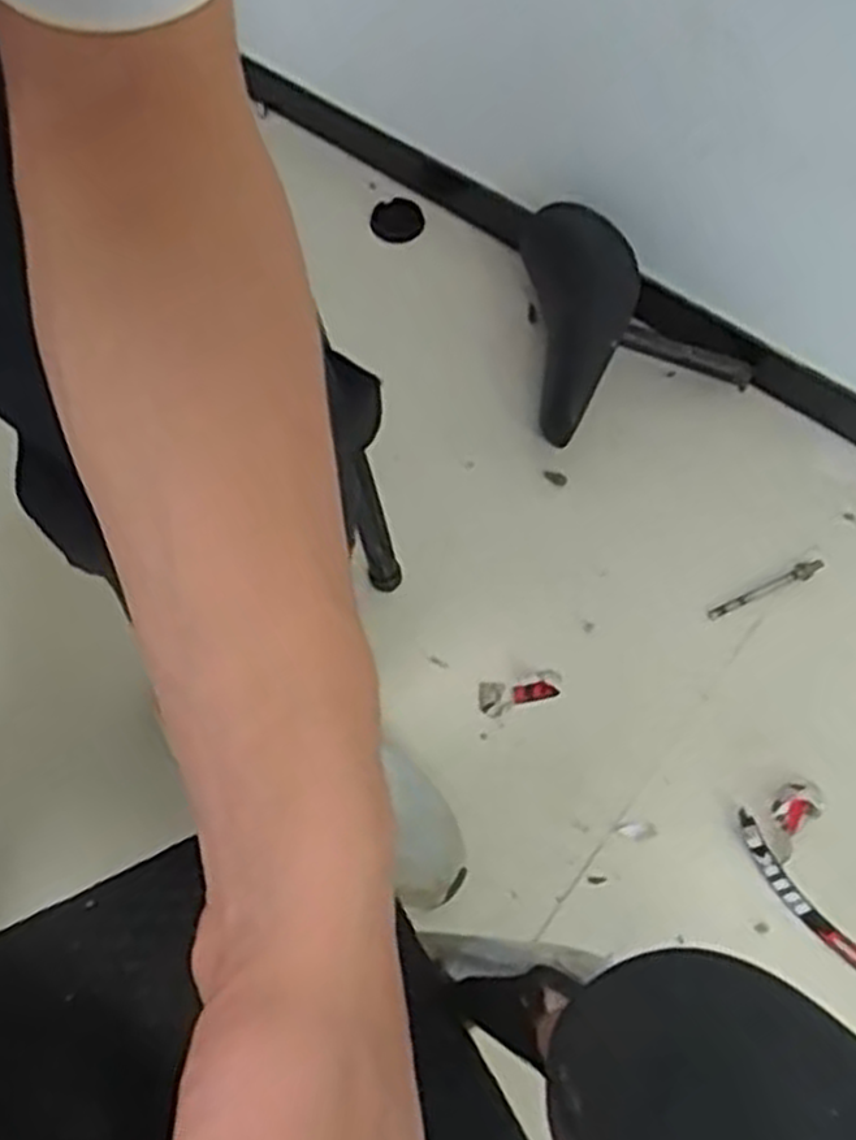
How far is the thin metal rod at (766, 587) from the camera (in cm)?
85.4
